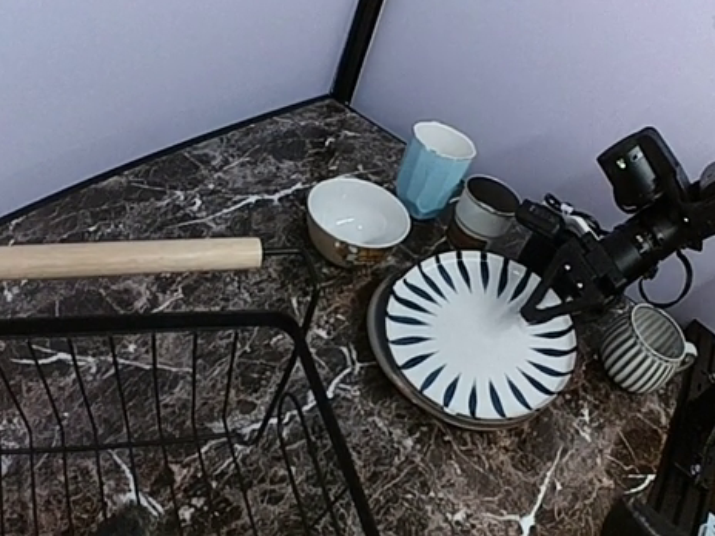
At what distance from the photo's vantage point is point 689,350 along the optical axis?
0.544 metres

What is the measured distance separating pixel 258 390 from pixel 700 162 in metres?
0.640

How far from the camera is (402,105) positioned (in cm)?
89.2

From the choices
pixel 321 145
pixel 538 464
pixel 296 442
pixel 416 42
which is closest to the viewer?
pixel 296 442

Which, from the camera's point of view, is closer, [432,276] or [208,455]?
[208,455]

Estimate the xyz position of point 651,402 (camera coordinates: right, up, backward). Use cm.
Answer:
(35.7, -16.6, -56.3)

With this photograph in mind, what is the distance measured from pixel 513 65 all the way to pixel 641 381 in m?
0.489

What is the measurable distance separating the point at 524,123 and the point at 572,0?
20.7 centimetres

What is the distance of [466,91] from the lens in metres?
0.806

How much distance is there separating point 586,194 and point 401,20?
416 millimetres

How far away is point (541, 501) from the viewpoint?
438 millimetres

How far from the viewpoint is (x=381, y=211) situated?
60.2 cm

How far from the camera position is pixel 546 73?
0.710 metres

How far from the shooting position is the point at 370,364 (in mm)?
506

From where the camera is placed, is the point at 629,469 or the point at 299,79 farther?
the point at 299,79

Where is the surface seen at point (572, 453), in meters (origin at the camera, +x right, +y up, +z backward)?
(0.217, -0.189, -0.485)

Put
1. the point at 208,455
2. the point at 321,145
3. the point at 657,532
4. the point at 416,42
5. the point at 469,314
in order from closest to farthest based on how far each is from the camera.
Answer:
1. the point at 657,532
2. the point at 208,455
3. the point at 469,314
4. the point at 321,145
5. the point at 416,42

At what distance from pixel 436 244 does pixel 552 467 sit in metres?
0.311

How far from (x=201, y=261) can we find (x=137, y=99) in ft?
1.375

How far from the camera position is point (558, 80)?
703 mm

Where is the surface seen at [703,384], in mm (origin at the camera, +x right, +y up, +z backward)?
(470, -161, -602)

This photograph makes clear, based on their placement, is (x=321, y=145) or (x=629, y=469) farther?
(x=321, y=145)

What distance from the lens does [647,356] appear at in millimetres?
520
